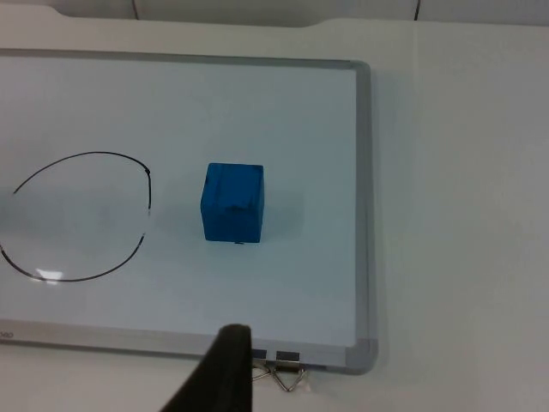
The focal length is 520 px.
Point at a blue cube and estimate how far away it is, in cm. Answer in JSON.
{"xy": [232, 203], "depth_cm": 42.3}
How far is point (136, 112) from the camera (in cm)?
57.9
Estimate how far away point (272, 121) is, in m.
0.56
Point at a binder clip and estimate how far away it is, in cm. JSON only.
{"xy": [287, 378], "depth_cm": 38.8}
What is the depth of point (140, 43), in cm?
67.8
